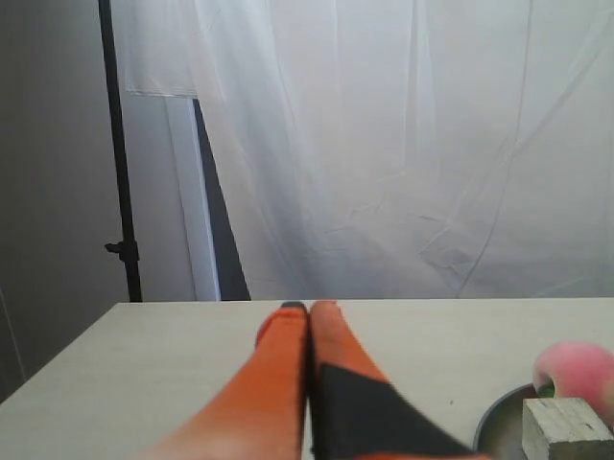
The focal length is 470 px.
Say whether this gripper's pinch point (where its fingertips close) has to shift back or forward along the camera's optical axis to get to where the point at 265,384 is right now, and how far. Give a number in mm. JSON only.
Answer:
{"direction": "back", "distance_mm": 42}

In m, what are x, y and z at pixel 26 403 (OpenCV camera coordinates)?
(-0.298, 0.209, 0.509)

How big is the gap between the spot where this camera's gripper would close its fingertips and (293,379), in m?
0.039

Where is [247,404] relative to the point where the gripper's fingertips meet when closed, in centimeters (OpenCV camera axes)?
(-1.0, -0.2, -4.8)

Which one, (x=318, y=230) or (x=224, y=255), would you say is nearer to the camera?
(x=318, y=230)

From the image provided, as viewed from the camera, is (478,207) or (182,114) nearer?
(478,207)

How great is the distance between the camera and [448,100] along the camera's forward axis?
28.53 inches

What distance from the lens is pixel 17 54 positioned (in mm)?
982

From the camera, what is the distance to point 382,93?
29.09 inches

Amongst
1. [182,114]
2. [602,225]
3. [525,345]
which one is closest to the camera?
[525,345]

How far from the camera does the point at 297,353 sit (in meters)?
0.089

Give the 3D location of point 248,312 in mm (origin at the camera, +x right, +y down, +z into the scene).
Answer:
(-82, 151, 685)

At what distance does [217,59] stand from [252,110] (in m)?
0.101

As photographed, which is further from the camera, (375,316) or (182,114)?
(182,114)

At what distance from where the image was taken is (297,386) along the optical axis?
0.080m

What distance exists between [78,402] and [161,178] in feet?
2.102

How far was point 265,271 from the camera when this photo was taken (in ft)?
2.969

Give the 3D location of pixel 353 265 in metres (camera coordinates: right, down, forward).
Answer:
(0.085, 0.102, 0.835)

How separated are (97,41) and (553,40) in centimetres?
81.4

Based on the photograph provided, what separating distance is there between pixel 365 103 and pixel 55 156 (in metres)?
0.706

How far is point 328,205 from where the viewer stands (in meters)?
0.810

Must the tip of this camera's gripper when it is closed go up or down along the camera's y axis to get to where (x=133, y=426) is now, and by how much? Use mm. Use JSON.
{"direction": "down", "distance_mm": 181}

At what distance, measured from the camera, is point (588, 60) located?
0.677 m

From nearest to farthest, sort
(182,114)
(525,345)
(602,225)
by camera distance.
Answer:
1. (525,345)
2. (602,225)
3. (182,114)

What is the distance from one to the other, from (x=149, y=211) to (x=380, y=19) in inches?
26.90

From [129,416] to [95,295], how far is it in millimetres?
741

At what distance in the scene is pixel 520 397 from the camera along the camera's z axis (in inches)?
17.77
